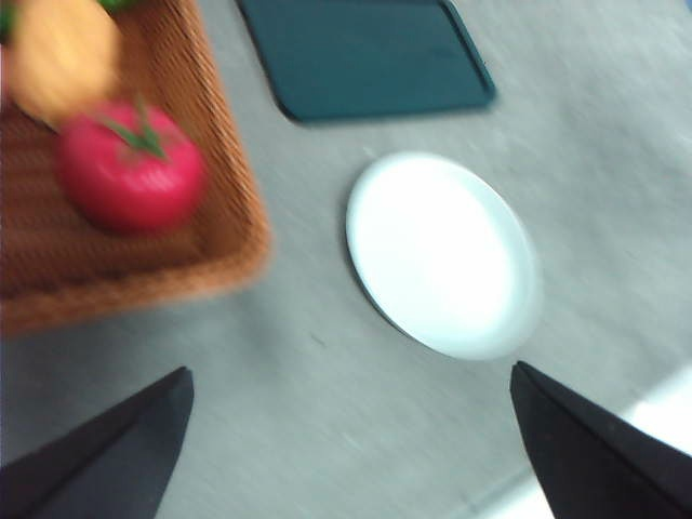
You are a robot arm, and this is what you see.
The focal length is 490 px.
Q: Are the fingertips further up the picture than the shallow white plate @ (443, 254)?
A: no
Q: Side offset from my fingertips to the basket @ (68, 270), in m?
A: 0.182 m to the left
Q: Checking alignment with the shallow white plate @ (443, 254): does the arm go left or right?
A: right
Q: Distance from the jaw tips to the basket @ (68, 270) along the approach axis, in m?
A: 0.186 m
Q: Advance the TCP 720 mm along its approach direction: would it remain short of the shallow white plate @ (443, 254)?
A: no
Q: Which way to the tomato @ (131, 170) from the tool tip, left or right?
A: left
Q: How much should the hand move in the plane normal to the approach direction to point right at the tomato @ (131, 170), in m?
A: 0.127 m to the left and 0.021 m up
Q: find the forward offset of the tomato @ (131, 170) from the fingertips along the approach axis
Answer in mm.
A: 175 mm
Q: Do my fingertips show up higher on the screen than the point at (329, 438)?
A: yes
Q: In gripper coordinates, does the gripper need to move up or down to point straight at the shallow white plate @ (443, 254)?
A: down
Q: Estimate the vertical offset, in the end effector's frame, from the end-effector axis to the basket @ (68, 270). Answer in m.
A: 0.045 m down
